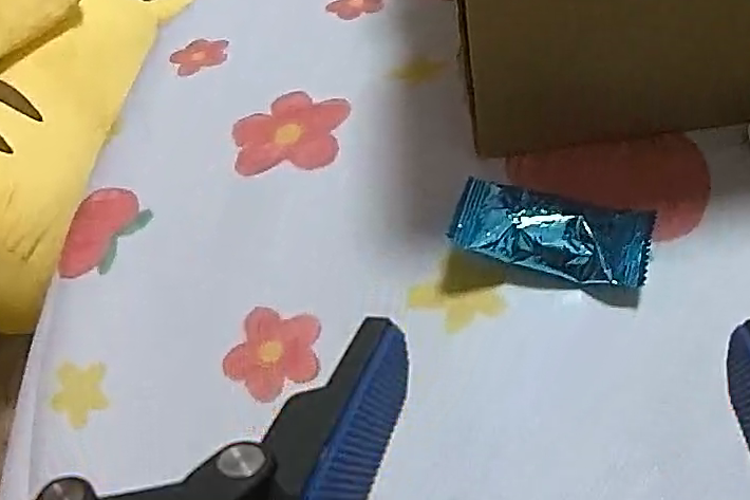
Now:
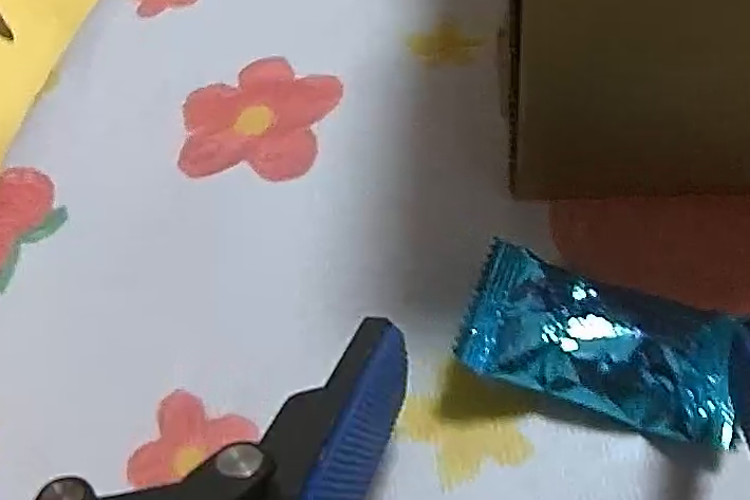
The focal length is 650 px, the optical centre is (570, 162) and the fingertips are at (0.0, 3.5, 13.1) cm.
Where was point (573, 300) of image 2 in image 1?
[525, 205]
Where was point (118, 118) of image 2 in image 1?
[180, 146]
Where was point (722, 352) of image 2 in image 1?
[632, 233]
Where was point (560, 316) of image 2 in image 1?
[517, 215]
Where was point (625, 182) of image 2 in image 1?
[554, 135]
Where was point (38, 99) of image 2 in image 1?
[106, 143]
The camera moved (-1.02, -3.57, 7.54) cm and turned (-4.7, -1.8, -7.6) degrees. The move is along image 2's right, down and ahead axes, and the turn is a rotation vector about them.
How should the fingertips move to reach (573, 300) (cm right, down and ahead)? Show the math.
Match in image 1: (525, 205)
Lens distortion: small
With the camera's turn undone = (525, 205) rotated by (4.7, 1.8, 7.6) degrees = (544, 147)
Shift in y = 147 - 300 = -153 px
Pixels from centre = 147 - 162 = -15 px
Depth = (focal length * move down - pixels from centre * move ahead) / shift = (650 * (-3.57) - (-15) * 7.54) / (-153) = (-2320.5 - (-113.1)) / (-153) = -2207.4 / (-153) = 14.4 cm
Right of the camera = (x - centre x) * depth / focal length = (573 - 570) * 14.4 / 650 = 0.1 cm
Down from the camera = (y - centre y) * depth / focal length = (300 - 162) * 14.4 / 650 = 3.1 cm
Offset = (right, down, depth) - fingertips = (0.1, 3.1, 14.4) - (0.0, 3.5, 13.1) = (0.1, -0.4, 1.3) cm
Would closing now pinch that exact spot? maybe
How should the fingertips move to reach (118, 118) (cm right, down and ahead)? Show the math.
Match in image 1: (180, 146)
Lens distortion: too large to triangulate
Estimated depth ~ 17.9 cm
Right of the camera ~ -15.1 cm
Down from the camera ~ -1.5 cm
Offset = (right, down, depth) - fingertips = (-15.1, -1.5, 17.9) - (0.0, 3.5, 13.1) = (-15.1, -5.0, 4.8) cm
Would closing now pinch that exact spot? no
